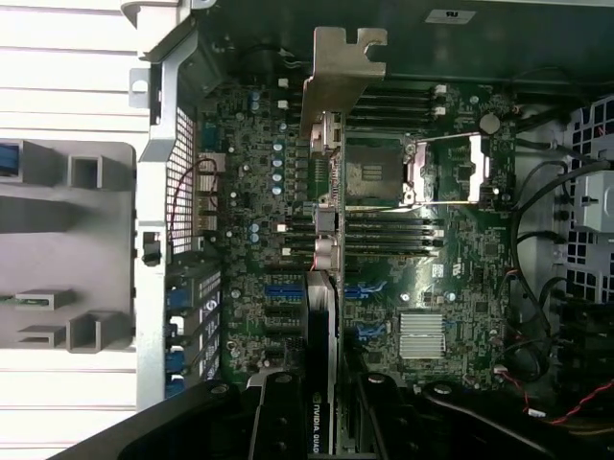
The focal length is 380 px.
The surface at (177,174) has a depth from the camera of 28.0 centimeters.
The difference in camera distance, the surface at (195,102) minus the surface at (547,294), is -4.9 centimeters.
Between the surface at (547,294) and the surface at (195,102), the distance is 36.4 centimeters.
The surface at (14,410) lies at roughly 37.9 centimeters from the camera.
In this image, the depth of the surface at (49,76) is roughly 37.3 centimeters.
